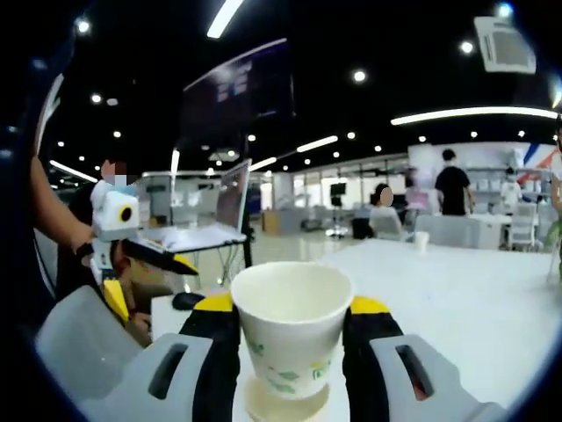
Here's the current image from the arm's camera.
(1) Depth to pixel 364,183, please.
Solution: about 6.376 m
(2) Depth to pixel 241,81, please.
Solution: about 0.561 m
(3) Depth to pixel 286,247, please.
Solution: about 4.839 m
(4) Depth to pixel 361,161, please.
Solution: about 6.297 m
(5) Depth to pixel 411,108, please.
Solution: about 2.886 m
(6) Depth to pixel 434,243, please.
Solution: about 0.915 m
